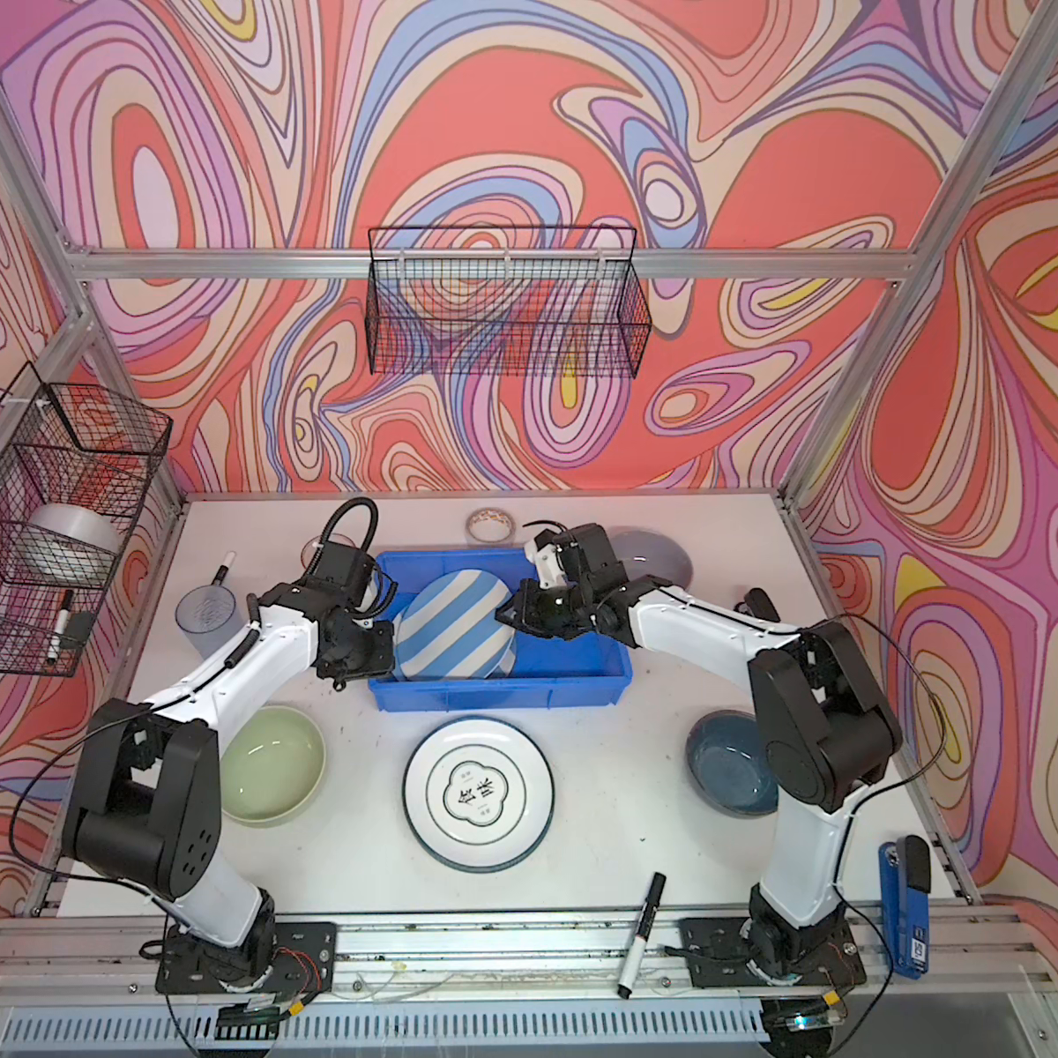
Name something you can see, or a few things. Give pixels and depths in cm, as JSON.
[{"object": "white tape roll", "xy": [76, 542], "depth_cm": 70.4}]
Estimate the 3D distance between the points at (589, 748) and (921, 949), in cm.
41.8
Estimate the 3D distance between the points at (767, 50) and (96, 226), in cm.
89.1
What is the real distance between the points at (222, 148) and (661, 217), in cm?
60.2
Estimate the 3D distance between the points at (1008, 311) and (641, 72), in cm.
53.9
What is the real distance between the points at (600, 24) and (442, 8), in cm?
18.7
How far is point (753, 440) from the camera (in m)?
1.214
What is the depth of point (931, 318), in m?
0.938
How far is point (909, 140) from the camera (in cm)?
83.8
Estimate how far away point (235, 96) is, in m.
0.794
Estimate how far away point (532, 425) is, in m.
1.184
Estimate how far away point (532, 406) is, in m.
1.155
